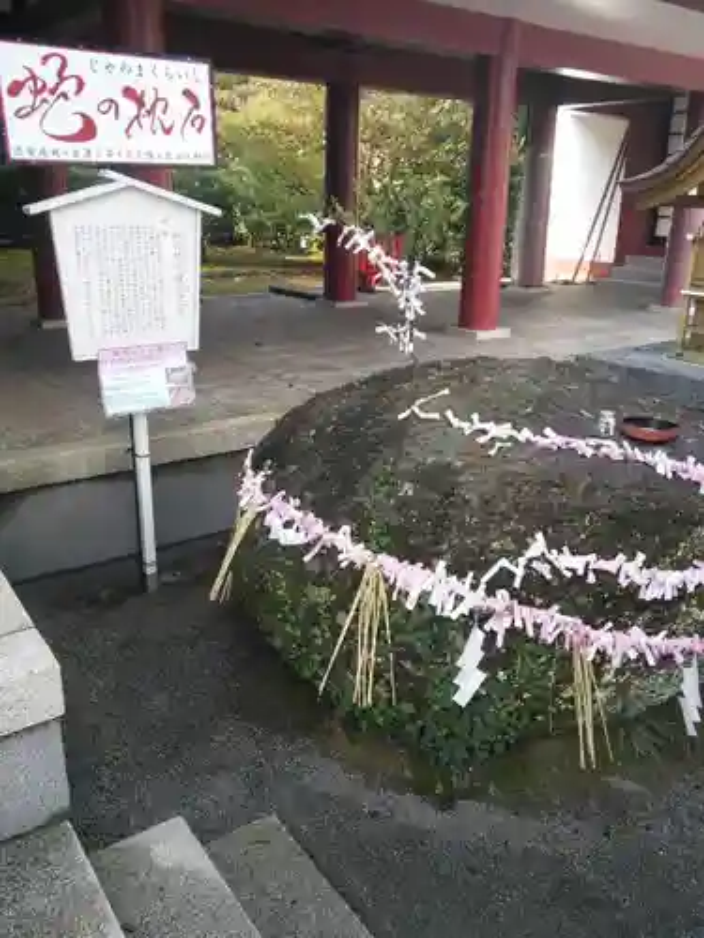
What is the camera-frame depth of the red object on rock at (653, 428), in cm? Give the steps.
Edges: (620, 426), (678, 434)
Real span across the line of sight ≈ 18.3 cm
Span in pixels = √((678 − 620)² + (434 − 426)²) = 59 px
Focal length ≈ 820 px
Distance from the camera = focal length × real span / span in pixels = 820 × 18.3 / 59 = 254.3 cm
